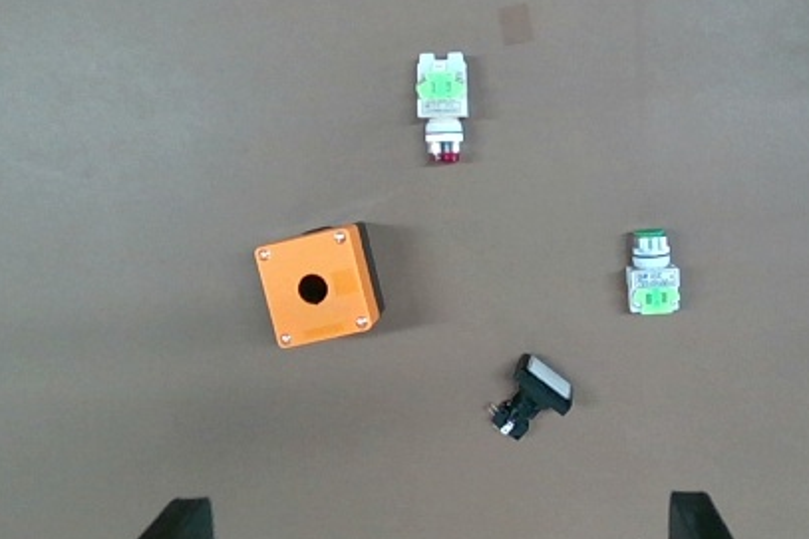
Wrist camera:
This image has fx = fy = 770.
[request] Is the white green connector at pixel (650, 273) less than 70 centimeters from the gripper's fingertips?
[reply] yes
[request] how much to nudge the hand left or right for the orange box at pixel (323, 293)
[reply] 12 centimeters to the left
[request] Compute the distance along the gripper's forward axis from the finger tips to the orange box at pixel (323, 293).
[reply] ~40 centimeters
